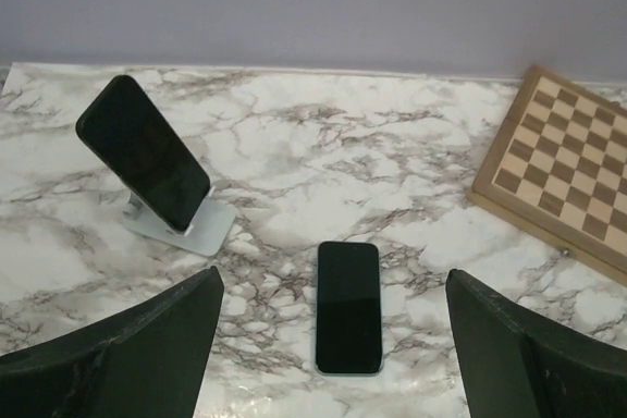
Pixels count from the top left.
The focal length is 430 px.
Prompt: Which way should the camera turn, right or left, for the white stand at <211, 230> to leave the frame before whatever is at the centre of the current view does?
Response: right

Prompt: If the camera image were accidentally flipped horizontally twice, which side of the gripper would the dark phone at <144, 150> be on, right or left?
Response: left

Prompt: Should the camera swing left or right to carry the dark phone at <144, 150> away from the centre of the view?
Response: right

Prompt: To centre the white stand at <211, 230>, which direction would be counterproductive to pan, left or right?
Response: right

